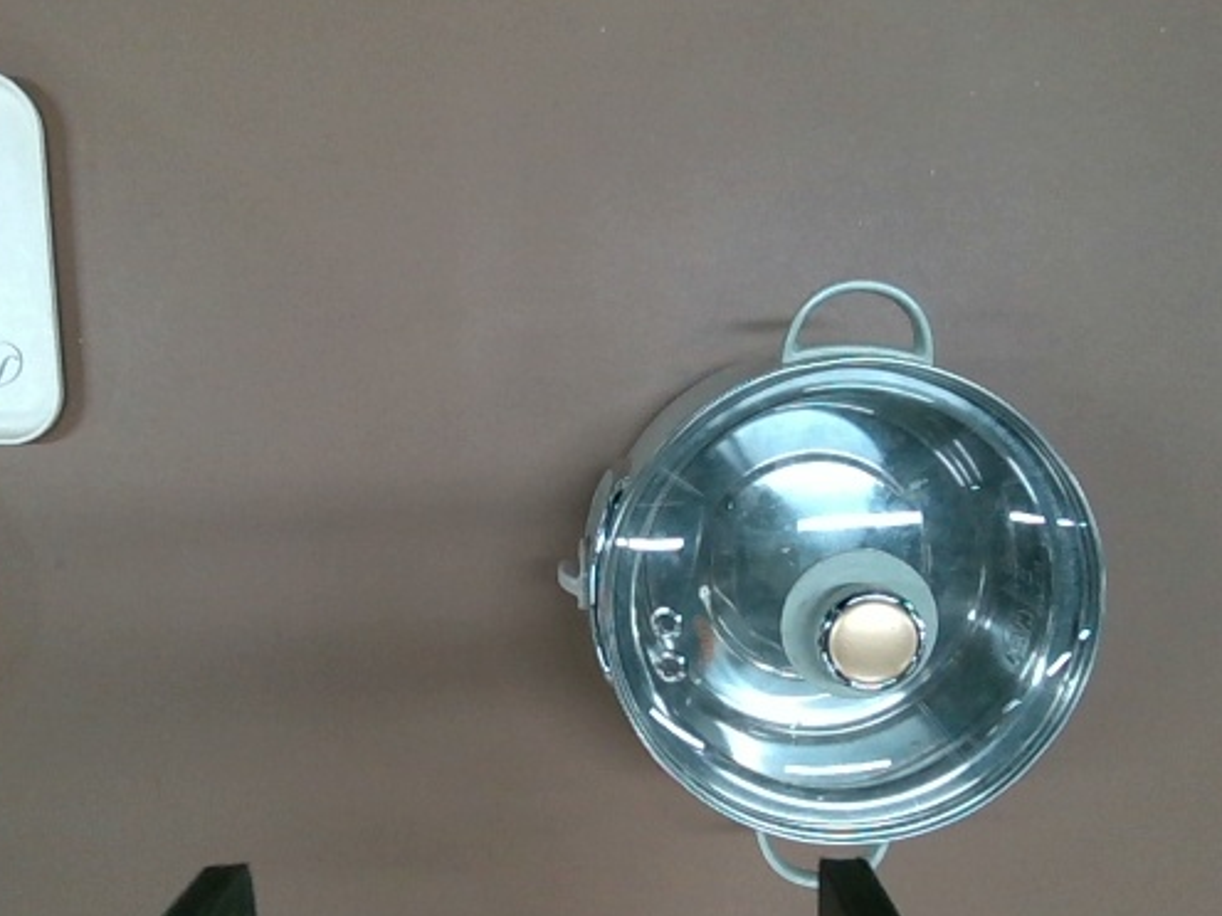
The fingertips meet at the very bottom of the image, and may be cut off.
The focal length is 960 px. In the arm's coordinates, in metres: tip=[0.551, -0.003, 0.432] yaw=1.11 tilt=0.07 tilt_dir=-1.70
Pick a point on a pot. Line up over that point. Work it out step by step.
Pot: at (838, 574)
Spot straight below the gripper: (616, 563)
Error right in the picture: about 0.100 m
Error up in the picture: about 0.002 m
Picture right, in the arm's axes = (cos(yaw), sin(yaw)) = (cos(1.11), sin(1.11)) = (0.445, 0.896)
Picture up, in the arm's axes = (-sin(yaw), cos(yaw)) = (-0.896, 0.445)
Move = error right * picture right + error up * picture up = 0.100 * (0.445, 0.896) + 0.002 * (-0.896, 0.445) = (0.043, 0.090) m
New position = tip + move = (0.551, -0.003) + (0.043, 0.090) = (0.594, 0.087) m
Distance to move = sqrt(0.043^2 + 0.090^2) = 0.100 m
Lined up before the move (within 0.02 m)? 0.100 >= 0.02, so no
